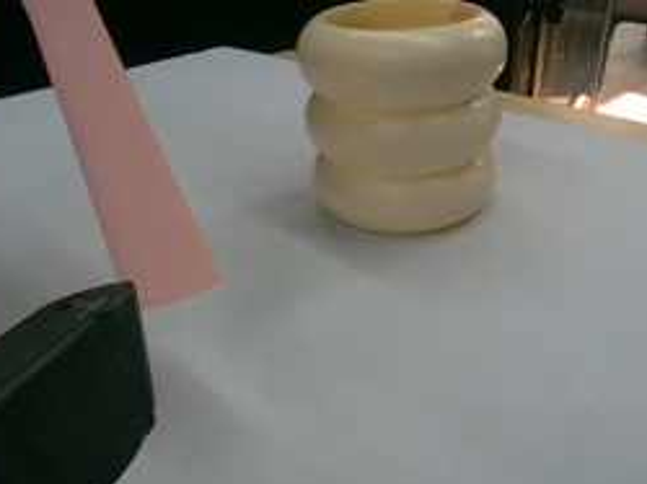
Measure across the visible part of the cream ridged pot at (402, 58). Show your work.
Real size ≈ 9.6 cm
Edge pixels: (306, 116), (498, 116)
Size in the image = 498 - 306 = 192 px
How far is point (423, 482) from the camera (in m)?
0.18
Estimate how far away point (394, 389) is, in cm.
21.1
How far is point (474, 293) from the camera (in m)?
0.26
